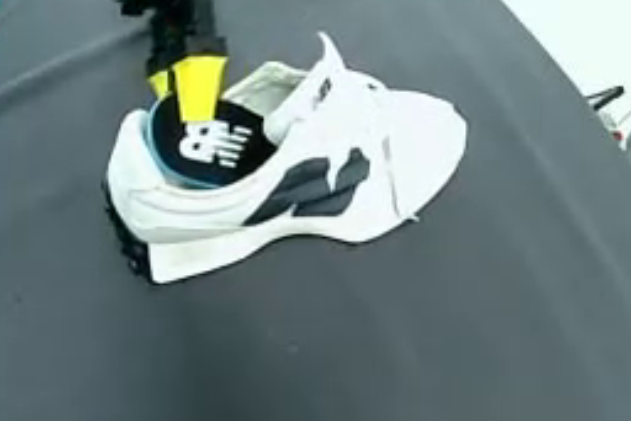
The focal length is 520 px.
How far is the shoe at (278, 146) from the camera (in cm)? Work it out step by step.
Physical size ≈ 12.3 cm
Edge pixels: (250, 77), (314, 235)
Size in pixels = √((314 - 250)² + (235 - 77)²) = 170 px
Distance from the camera = focal length · physical size / size in pixels = 520 · 12.3 / 170 = 37.6 cm
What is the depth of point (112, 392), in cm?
32.5
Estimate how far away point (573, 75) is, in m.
1.81
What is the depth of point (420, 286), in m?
0.40
